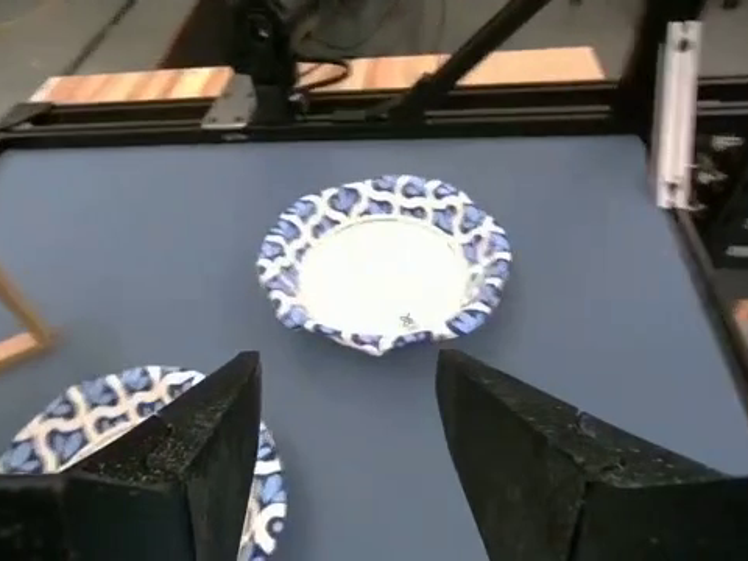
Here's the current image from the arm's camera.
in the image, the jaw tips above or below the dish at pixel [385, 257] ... below
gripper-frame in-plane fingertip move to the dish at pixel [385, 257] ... right 6.0 cm / down 6.9 cm
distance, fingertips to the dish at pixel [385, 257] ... 32.6 cm
